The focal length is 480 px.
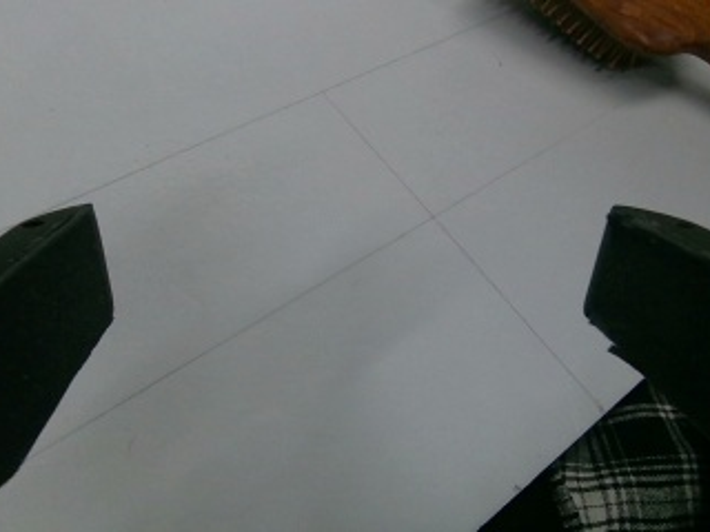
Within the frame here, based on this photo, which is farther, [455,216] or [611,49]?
[611,49]

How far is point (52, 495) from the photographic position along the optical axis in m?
0.152

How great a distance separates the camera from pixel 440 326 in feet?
0.672

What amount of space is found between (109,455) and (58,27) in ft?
0.749

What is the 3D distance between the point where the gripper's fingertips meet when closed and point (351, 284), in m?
0.100

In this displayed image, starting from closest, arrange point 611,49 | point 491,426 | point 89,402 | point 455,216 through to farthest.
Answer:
point 89,402, point 491,426, point 455,216, point 611,49

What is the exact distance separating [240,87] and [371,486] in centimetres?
20.1

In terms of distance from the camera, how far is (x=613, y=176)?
0.260 meters

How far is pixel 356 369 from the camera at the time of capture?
0.190 meters

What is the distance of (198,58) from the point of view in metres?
0.254

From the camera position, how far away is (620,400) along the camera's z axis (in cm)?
20.4

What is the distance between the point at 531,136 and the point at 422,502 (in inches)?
7.55

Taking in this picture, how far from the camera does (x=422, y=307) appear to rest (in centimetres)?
20.8

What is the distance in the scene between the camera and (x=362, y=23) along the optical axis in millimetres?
287

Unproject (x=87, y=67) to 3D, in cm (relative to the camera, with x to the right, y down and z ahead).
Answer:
(-13.9, -10.4, 23.9)

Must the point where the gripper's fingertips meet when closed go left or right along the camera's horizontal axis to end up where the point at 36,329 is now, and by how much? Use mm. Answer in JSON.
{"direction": "left", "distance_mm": 41}

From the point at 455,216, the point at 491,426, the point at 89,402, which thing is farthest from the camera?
the point at 455,216

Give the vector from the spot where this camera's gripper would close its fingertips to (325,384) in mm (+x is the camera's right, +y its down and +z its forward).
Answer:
(-8, 50, 78)

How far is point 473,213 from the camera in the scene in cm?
23.5

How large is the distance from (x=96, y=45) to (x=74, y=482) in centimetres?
21.8

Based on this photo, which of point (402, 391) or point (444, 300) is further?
point (444, 300)

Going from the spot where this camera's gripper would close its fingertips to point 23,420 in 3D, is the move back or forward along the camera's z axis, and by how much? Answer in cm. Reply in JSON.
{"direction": "back", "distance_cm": 4.5}

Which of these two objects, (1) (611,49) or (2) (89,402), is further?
(1) (611,49)

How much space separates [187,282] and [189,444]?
64mm

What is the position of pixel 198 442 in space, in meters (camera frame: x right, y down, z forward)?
(-0.056, 0.063, 0.168)

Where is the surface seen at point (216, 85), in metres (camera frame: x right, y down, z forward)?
(-0.073, -0.095, 0.247)

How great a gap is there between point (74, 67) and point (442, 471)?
0.848ft
